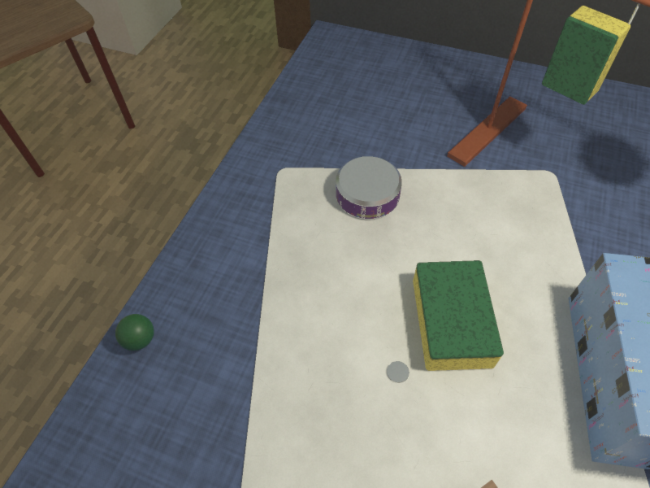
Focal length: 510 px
What's the depth of the spot at pixel (x=440, y=298) in this frame in inches?
21.9 inches
Tell me how far into the scene the ball at (x=134, y=332) sits, measured from the camera. (Unit: inches)
21.4 inches
What's the z-distance of the spot at pixel (x=114, y=233) from the camera in inches?
68.8 inches
I need to know if the spot at pixel (x=150, y=333) is closer than 11 inches to the camera.
No
How far does the sponge at (x=584, y=54) lie from the point of view of this shot in inches?
21.7 inches
Estimate how far the sponge at (x=584, y=54) lies from the coin at (x=397, y=372) in the physical scene. (Unit: inches)
15.5 inches
How much distance lies between the ball at (x=134, y=332) and the spot at pixel (x=440, y=298), point to point in inches?
12.9 inches
